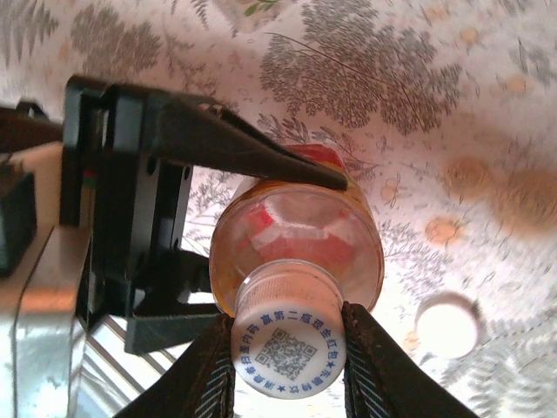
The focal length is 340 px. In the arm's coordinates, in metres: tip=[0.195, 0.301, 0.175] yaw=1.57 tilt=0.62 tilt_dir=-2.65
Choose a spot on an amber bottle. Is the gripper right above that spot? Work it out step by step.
Amber bottle: pixel (296, 234)
Going straight down, the gripper lands at: (286, 325)
Error right in the picture ≈ -0.004 m
Error up in the picture ≈ 0.026 m
Picture right, in the arm's axes = (cos(yaw), sin(yaw)) = (cos(1.57), sin(1.57)) = (0.001, 1.000)
Picture up, in the arm's axes = (-sin(yaw), cos(yaw)) = (-1.000, 0.001)
Move = error right * picture right + error up * picture up = -0.004 * (0.001, 1.000) + 0.026 * (-1.000, 0.001) = (-0.026, -0.004) m
Goal = tip + move = (0.195, 0.301) + (-0.026, -0.004) = (0.169, 0.297) m
Distance to move = sqrt((-0.026)^2 + (-0.004)^2) = 0.026 m
Lined up (within 0.02 m)? 0.026 >= 0.02, so no
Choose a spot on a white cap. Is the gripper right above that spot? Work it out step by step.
White cap: pixel (288, 355)
Going straight down, the gripper lands at: (286, 325)
Error right in the picture ≈ 0.007 m
Error up in the picture ≈ -0.001 m
Picture right, in the arm's axes = (cos(yaw), sin(yaw)) = (cos(1.57), sin(1.57)) = (0.001, 1.000)
Picture up, in the arm's axes = (-sin(yaw), cos(yaw)) = (-1.000, 0.001)
Move = error right * picture right + error up * picture up = 0.007 * (0.001, 1.000) + (-0.001) * (-1.000, 0.001) = (0.001, 0.007) m
Goal = tip + move = (0.195, 0.301) + (0.001, 0.007) = (0.196, 0.308) m
Distance to move = sqrt(0.001^2 + 0.007^2) = 0.007 m
Lined up (within 0.02 m)? 0.007 < 0.02, so yes
